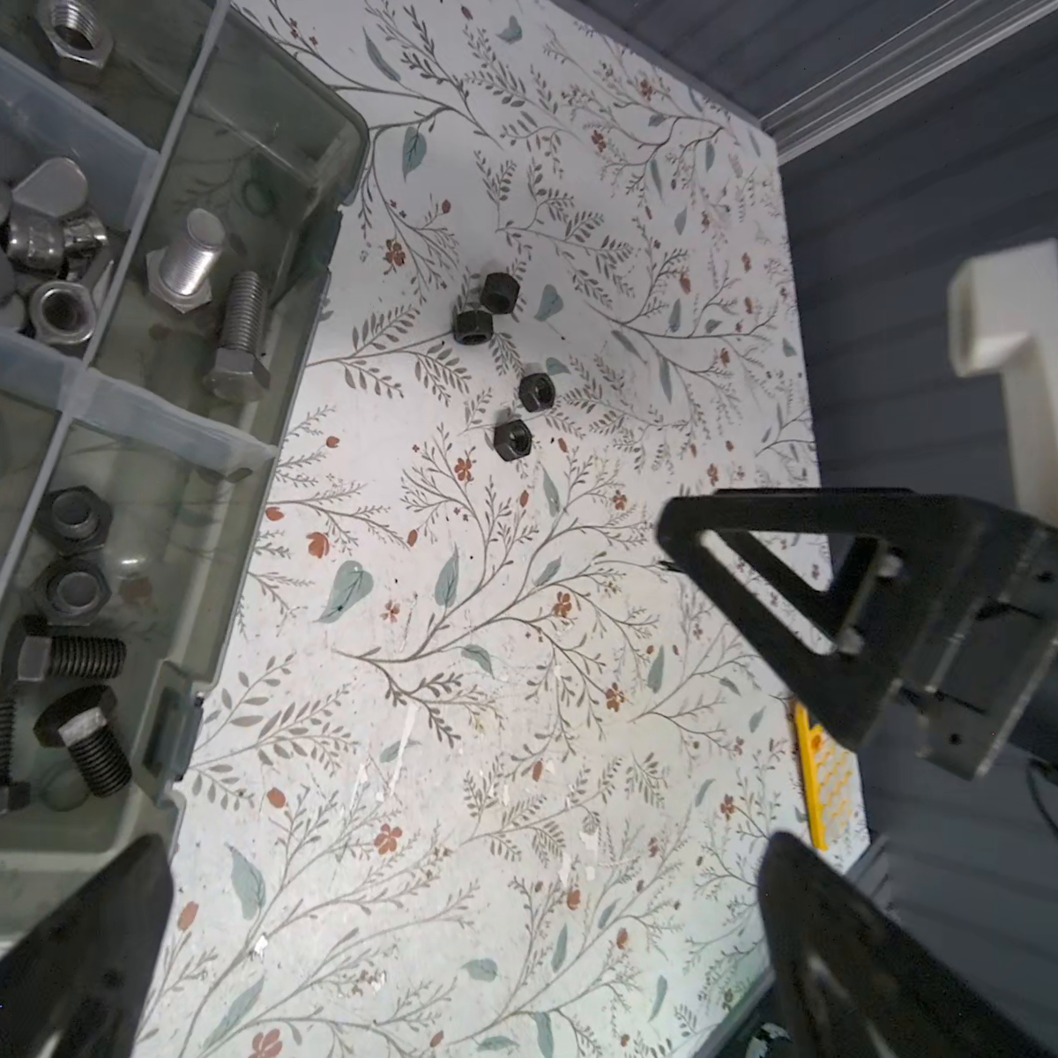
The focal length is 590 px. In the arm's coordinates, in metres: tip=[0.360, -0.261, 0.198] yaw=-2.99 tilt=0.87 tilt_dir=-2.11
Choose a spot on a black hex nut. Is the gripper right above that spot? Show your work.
Black hex nut: pixel (501, 288)
Spot straight below the gripper: (180, 730)
Offset right in the picture ≈ 0.149 m
Offset up in the picture ≈ 0.217 m
Picture right, in the arm's axes = (cos(yaw), sin(yaw)) = (cos(-2.99), sin(-2.99)) = (-0.989, -0.151)
Picture up, in the arm's axes = (-sin(yaw), cos(yaw)) = (0.151, -0.989)
Move = offset right · picture right + offset up · picture up = 0.149 · (-0.989, -0.151) + 0.217 · (0.151, -0.989) = (-0.115, -0.237) m
Goal = tip + move = (0.360, -0.261) + (-0.115, -0.237) = (0.245, -0.498) m
Length of the move = √((-0.115)² + (-0.237)²) = 0.263 m
Lined up (within 0.02 m)? 0.263 ≥ 0.02, so no
